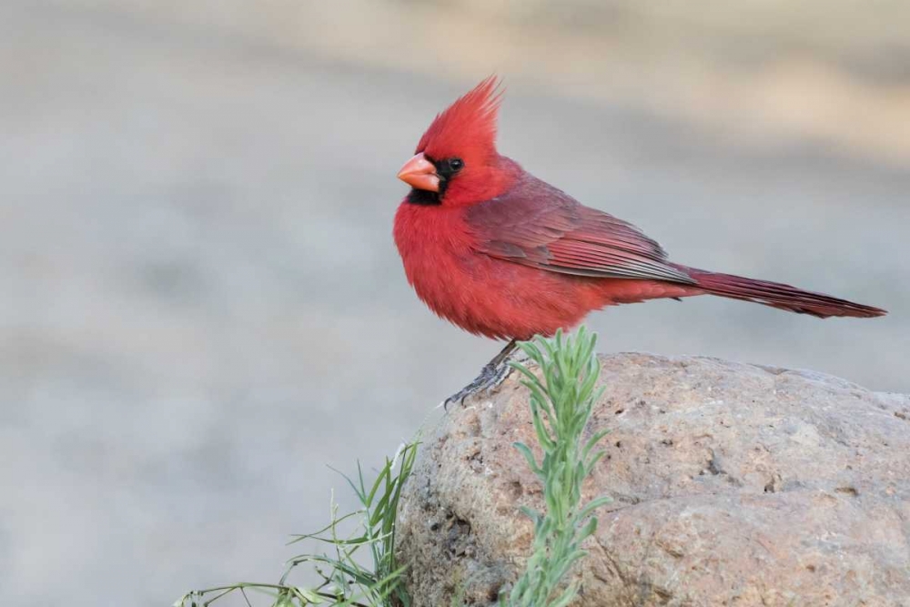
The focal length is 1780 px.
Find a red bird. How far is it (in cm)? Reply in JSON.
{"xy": [536, 244], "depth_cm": 70.4}
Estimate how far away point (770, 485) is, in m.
0.52
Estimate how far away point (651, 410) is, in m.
0.54
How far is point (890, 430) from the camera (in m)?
0.54
